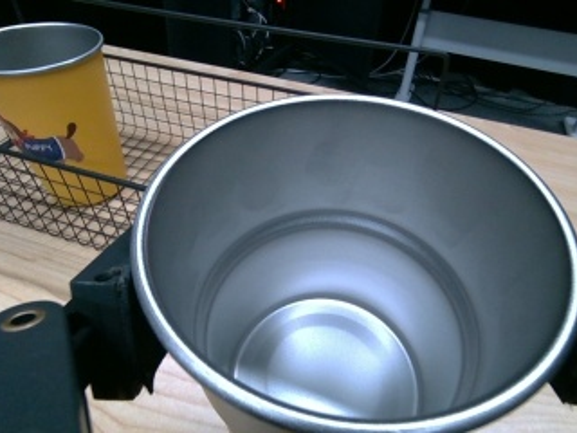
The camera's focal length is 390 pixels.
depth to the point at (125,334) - 6.8 cm.
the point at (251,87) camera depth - 46.4 cm.
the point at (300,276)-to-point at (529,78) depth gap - 165.3 cm.
